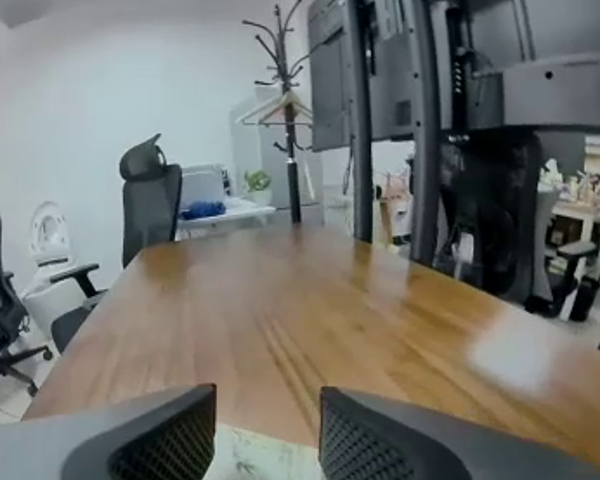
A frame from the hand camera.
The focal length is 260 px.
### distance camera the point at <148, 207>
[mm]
about 1010 millimetres

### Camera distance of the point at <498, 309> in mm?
about 299 millimetres

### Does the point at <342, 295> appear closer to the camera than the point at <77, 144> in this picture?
yep

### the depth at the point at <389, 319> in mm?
about 304 millimetres

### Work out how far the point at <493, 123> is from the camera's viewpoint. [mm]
about 406 millimetres

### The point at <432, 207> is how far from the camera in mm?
about 476 millimetres

